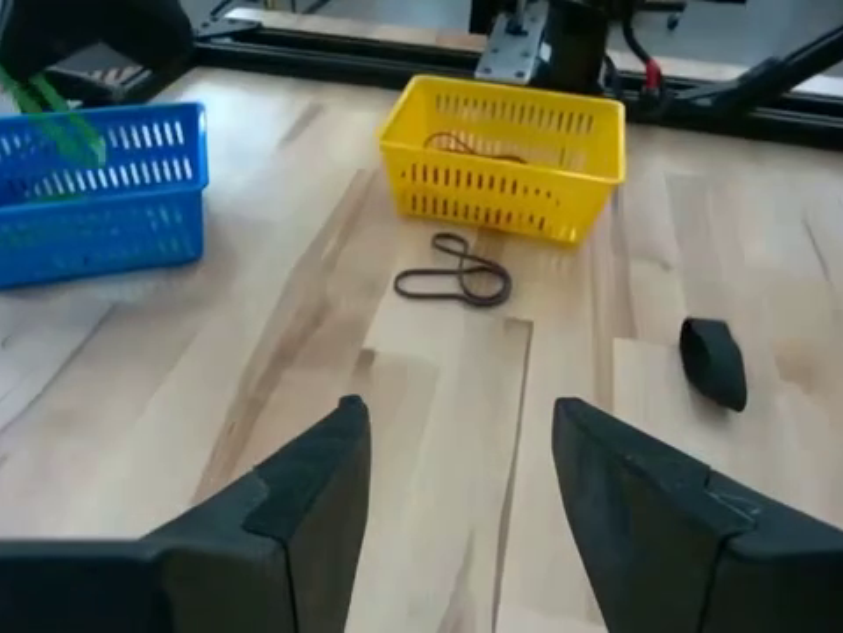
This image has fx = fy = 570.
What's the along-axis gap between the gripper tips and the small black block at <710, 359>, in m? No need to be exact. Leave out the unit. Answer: 0.16
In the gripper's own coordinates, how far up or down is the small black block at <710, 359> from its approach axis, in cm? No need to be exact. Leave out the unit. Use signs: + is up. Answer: -6
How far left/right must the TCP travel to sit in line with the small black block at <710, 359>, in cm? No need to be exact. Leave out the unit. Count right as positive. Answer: 14
